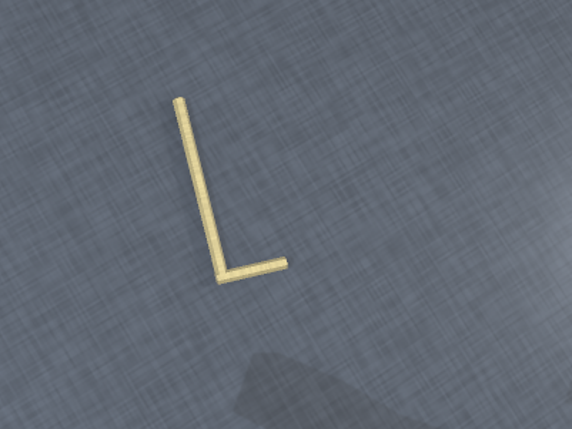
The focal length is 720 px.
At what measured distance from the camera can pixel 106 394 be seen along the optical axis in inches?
8.01

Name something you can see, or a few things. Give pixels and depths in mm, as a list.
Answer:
- hex key [207,210]: 218 mm

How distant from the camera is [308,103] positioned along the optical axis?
9.31 inches

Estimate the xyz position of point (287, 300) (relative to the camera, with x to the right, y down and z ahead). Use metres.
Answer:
(0.000, 0.026, 0.222)

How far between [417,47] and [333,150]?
1.82 inches

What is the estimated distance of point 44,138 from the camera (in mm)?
214

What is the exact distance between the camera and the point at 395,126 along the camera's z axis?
24.2cm

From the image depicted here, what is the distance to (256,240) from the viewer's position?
0.733ft

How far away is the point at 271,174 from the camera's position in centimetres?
22.9

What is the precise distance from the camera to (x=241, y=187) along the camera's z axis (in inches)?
8.89

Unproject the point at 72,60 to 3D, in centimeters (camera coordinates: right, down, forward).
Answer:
(-6.6, -4.8, 22.1)

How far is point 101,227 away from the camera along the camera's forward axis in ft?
0.70
